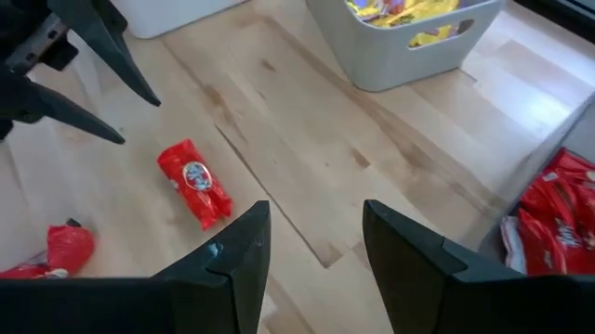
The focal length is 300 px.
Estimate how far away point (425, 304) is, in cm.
7.1
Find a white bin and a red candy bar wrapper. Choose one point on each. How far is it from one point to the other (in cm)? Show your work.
White bin: at (381, 63), depth: about 25.8 cm
Red candy bar wrapper: at (180, 161), depth: about 26.0 cm
Gap across the image: about 19.2 cm
Depth gap = 26.0 - 25.8 = 0.2 cm
Straight-line distance = sqrt(gap across the image^2 + depth gap^2) = sqrt(19.2^2 + 0.2^2) = 19.2 cm
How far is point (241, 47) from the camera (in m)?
0.339
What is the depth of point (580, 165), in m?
0.226
